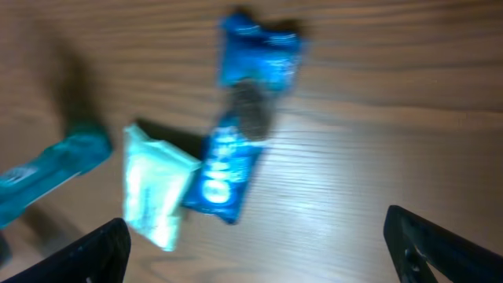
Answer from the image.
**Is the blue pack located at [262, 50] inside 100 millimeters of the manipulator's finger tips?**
no

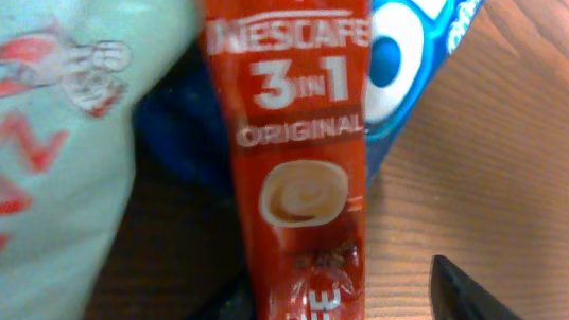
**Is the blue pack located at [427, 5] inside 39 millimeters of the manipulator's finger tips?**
no

